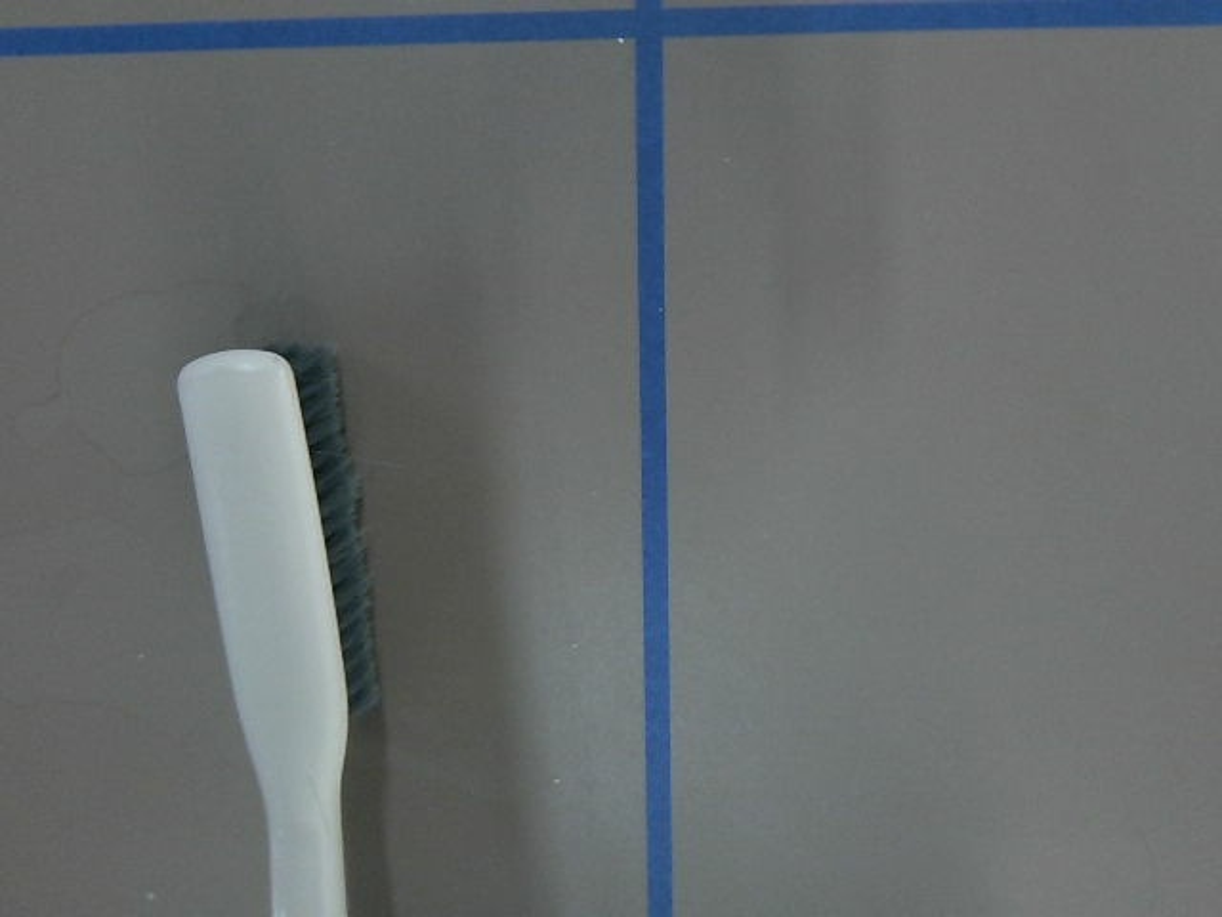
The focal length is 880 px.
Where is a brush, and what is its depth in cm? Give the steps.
Location: (277, 495)
Opposite edges: (252, 350), (343, 866)
Apparent size = √((343 − 252)² + (866 − 350)²) = 524 px
Physical size ≈ 18.1 cm
Distance from the camera = focal length × physical size ÷ apparent size = 880 × 18.1 ÷ 524 = 30.4 cm
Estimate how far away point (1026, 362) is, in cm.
32.7
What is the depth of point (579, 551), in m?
0.340
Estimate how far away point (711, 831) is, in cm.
35.2
